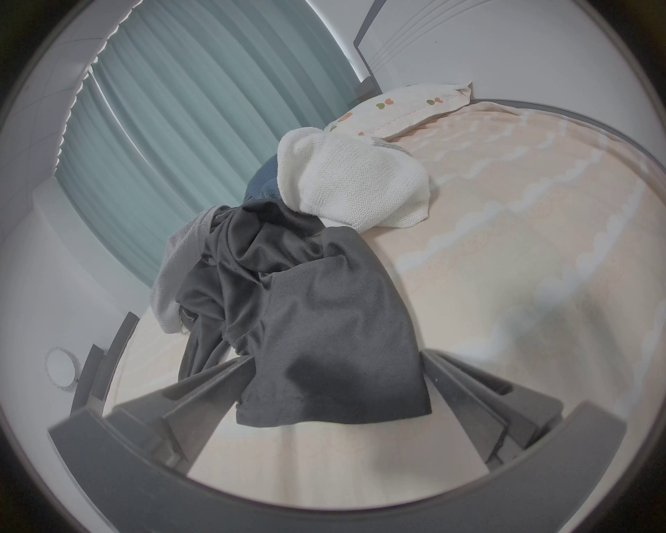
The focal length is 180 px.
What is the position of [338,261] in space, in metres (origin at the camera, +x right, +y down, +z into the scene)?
(0.005, -0.004, 0.128)

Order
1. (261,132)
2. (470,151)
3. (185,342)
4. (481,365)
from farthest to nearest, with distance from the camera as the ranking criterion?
1. (261,132)
2. (185,342)
3. (470,151)
4. (481,365)

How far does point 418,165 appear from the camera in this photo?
14.8cm

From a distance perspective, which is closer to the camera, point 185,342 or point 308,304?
point 308,304

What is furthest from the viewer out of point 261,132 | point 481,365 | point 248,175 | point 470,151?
point 248,175

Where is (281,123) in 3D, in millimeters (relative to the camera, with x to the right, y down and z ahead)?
(-352, -997, 1015)

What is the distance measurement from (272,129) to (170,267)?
126.6 cm

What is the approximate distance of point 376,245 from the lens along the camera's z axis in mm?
157

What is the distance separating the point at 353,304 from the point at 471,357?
0.233 feet

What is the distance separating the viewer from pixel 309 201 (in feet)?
0.584

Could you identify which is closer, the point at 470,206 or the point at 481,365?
the point at 481,365

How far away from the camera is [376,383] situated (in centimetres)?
8.0

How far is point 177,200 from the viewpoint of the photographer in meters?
1.240

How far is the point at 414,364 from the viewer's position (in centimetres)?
7.8

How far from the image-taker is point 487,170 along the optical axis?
13.9cm

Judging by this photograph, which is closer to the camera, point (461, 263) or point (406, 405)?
point (406, 405)

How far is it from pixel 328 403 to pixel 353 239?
109mm

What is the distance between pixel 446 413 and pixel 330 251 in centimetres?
12.3

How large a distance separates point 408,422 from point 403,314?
0.056 m

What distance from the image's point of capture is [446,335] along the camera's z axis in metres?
0.081

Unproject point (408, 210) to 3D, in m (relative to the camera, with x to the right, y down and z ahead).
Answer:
(0.068, -0.050, 0.148)

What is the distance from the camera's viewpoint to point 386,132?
34.5cm

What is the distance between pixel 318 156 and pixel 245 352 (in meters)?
0.188
